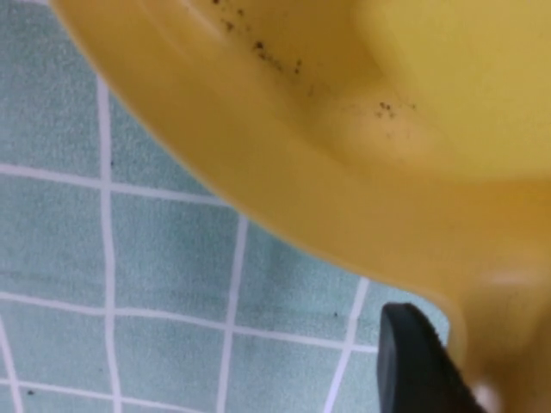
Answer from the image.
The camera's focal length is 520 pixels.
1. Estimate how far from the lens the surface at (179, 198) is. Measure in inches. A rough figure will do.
7 in.
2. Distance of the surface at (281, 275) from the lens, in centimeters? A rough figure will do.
Looks like 19 cm.
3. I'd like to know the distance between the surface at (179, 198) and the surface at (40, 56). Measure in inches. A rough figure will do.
The distance is about 2 in.
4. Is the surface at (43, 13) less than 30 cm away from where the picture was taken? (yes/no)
Yes.
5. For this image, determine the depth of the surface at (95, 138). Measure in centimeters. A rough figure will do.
Roughly 17 cm from the viewpoint.
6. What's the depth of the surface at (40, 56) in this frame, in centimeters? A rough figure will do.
Around 15 cm.
